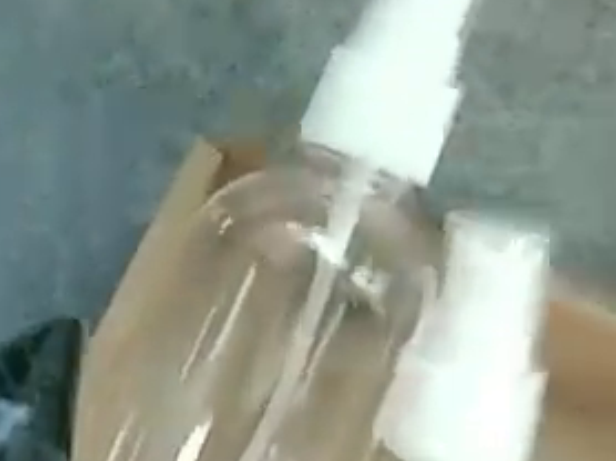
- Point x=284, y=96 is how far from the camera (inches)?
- 8.8in
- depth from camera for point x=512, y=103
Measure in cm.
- 23.6cm
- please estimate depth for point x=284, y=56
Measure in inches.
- 8.9in
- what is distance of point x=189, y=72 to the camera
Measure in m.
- 0.220m
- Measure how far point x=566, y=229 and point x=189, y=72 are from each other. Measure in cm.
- 9.0cm
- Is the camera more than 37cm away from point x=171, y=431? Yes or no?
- No
